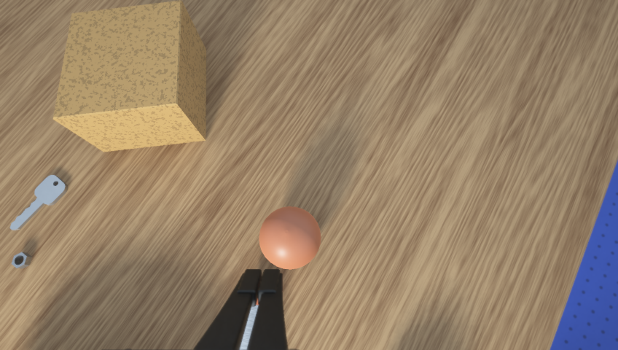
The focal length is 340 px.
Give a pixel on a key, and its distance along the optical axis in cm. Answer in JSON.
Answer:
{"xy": [44, 196], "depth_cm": 25.9}

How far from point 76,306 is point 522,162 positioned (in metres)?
0.330

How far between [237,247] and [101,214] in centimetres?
10.7

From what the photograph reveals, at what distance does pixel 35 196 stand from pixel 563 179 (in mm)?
392

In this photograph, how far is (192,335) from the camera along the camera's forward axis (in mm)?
224

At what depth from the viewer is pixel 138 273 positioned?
239 mm

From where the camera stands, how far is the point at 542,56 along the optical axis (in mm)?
280

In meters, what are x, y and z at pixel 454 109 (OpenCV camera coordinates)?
(0.114, -0.051, 0.268)

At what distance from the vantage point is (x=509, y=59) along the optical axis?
28.1cm

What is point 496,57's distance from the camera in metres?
0.282

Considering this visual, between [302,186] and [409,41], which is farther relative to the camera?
[409,41]

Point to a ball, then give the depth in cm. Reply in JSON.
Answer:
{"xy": [290, 238], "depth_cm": 20.2}

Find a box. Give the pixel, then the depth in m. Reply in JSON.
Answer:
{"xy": [133, 77], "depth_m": 0.228}

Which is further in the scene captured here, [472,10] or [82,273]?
[472,10]

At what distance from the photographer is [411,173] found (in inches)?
9.95

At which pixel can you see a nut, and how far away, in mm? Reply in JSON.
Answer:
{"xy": [18, 259], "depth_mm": 245}

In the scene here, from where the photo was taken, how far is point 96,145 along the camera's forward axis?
26.0 centimetres

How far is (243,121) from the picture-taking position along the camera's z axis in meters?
0.275

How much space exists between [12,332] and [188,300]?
0.120 meters

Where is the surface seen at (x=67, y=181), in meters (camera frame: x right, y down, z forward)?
(-0.187, 0.005, 0.266)

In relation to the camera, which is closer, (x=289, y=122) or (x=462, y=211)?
(x=462, y=211)
